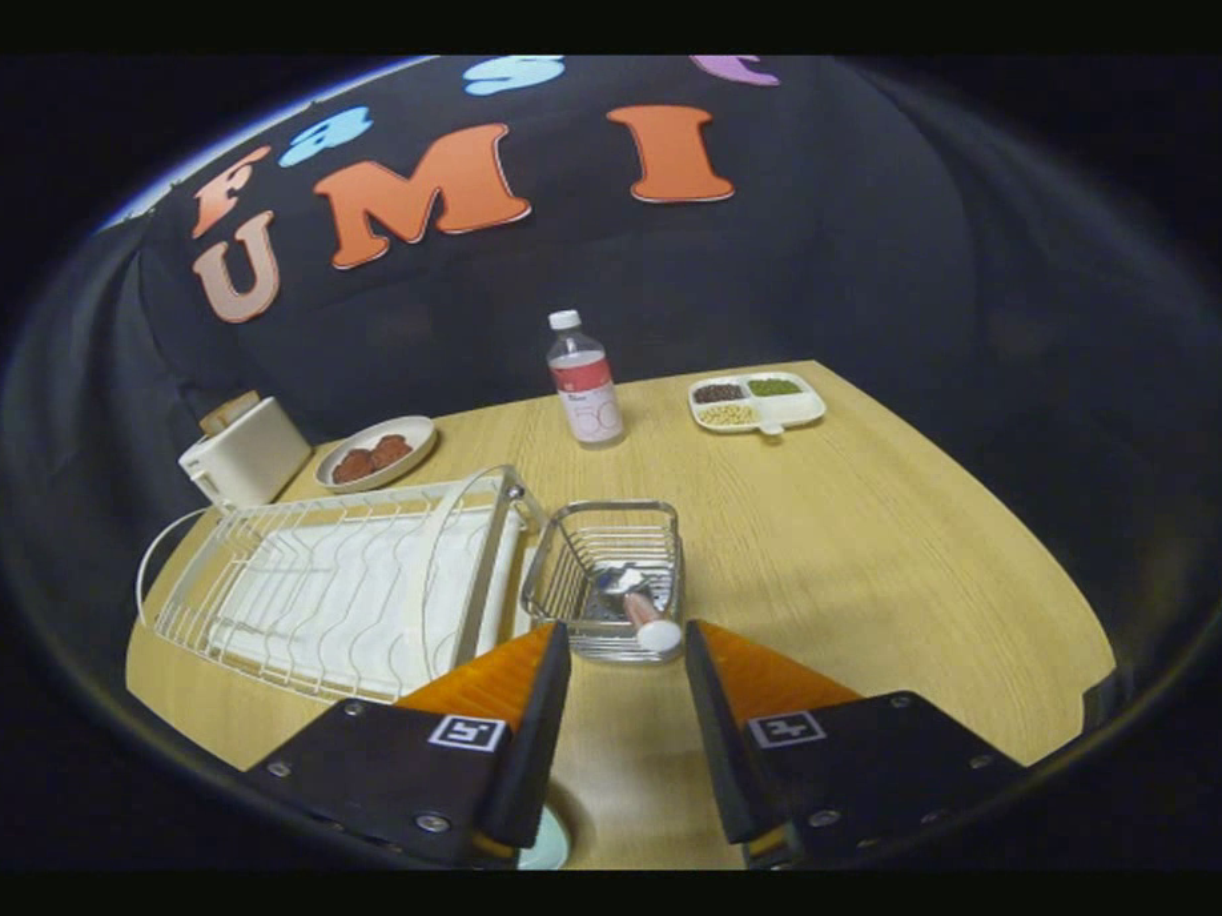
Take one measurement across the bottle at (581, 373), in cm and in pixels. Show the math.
Physical size ≈ 16.6 cm
Edges: (563, 310), (603, 447)
Size in pixels = √((603 − 563)² + (447 − 310)²) = 143 px
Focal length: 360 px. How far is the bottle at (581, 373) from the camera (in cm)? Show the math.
Distance = focal length × physical size / size in pixels = 360 × 16.6 / 143 = 41.8 cm
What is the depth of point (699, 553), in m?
0.287
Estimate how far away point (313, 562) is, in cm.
31.6
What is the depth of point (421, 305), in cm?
50.1
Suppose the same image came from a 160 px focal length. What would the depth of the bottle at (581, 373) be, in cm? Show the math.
Distance = focal length × physical size / size in pixels = 160 × 16.6 / 143 = 18.6 cm
